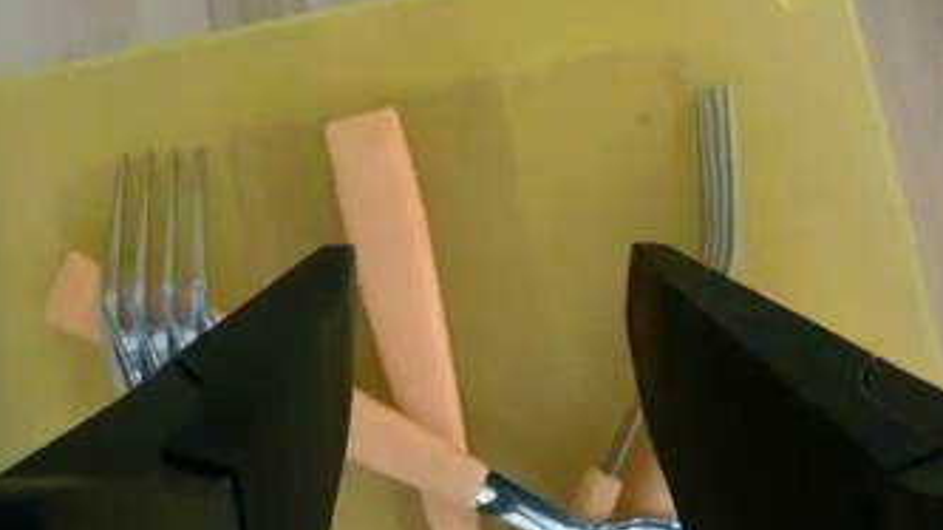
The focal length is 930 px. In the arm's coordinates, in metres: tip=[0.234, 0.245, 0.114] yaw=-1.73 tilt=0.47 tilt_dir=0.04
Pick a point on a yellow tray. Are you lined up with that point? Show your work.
Yellow tray: pixel (814, 117)
Spot straight below the gripper: (517, 261)
Offset right in the picture ~ 0.063 m
Offset up in the picture ~ 0.031 m
Picture right, in the arm's axes = (cos(yaw), sin(yaw)) = (cos(-1.73), sin(-1.73)) = (-0.159, -0.987)
Picture up, in the arm's axes = (-sin(yaw), cos(yaw)) = (0.987, -0.159)
Move = offset right * picture right + offset up * picture up = 0.063 * (-0.159, -0.987) + 0.031 * (0.987, -0.159) = (0.021, -0.067) m
New position = tip + move = (0.234, 0.245) + (0.021, -0.067) = (0.255, 0.178) m
Length of the move = sqrt(0.021**2 + (-0.067)**2) = 0.070 m
Lined up (within 0.02 m)? 0.070 >= 0.02, so no
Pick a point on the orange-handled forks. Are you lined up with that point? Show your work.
Orange-handled forks: pixel (392, 284)
Spot straight below the gripper: (517, 261)
Offset right in the picture ~ -0.028 m
Offset up in the picture ~ -0.004 m
Picture right, in the arm's axes = (cos(yaw), sin(yaw)) = (cos(-1.73), sin(-1.73)) = (-0.159, -0.987)
Picture up, in the arm's axes = (-sin(yaw), cos(yaw)) = (0.987, -0.159)
Move = offset right * picture right + offset up * picture up = -0.028 * (-0.159, -0.987) + (-0.004) * (0.987, -0.159) = (0.001, 0.028) m
New position = tip + move = (0.234, 0.245) + (0.001, 0.028) = (0.235, 0.273) m
Length of the move = sqrt(0.001**2 + 0.028**2) = 0.028 m
Lined up (within 0.02 m)? 0.028 >= 0.02, so no
